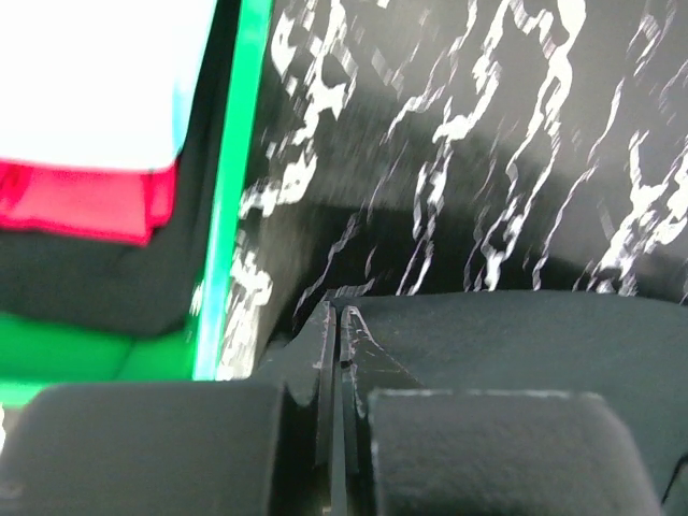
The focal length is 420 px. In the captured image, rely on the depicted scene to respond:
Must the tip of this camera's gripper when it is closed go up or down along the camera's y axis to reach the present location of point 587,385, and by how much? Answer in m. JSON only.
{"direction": "down", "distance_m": 0.065}

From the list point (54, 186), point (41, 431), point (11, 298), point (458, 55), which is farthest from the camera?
point (458, 55)

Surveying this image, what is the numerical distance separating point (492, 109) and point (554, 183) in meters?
0.07

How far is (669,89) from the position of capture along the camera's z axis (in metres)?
0.29

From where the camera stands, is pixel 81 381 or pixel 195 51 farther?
pixel 81 381

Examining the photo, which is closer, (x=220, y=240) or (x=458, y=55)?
(x=220, y=240)

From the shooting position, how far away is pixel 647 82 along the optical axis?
0.938 ft

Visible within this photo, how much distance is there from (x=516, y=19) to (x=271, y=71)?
156 mm

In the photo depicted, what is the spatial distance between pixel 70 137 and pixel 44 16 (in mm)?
38

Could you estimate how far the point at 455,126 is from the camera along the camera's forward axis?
26.6 cm

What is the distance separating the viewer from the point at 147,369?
0.22 m

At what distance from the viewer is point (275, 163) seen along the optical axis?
9.83 inches

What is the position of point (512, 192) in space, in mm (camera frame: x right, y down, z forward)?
(113, -47, 285)

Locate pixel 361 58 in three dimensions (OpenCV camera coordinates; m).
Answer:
(0.009, -0.120, 0.245)

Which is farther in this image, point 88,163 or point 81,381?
point 81,381

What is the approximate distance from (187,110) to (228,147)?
22 millimetres

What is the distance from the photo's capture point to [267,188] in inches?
9.93

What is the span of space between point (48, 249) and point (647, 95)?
381 millimetres

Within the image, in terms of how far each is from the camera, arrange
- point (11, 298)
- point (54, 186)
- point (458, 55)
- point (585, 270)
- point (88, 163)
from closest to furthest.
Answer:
1. point (88, 163)
2. point (54, 186)
3. point (11, 298)
4. point (458, 55)
5. point (585, 270)

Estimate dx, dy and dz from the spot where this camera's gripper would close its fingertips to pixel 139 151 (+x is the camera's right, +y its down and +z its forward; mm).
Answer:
(-78, -62, 11)

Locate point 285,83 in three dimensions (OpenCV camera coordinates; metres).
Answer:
(-0.035, -0.103, 0.240)

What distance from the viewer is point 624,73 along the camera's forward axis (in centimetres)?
28.1

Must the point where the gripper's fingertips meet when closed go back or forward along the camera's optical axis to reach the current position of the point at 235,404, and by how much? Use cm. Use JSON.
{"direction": "back", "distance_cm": 10.9}

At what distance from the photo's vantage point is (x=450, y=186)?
0.901 ft

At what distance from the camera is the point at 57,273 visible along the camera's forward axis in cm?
20.9

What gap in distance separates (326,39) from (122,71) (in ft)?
0.42

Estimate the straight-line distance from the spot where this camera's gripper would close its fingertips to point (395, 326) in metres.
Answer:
0.13
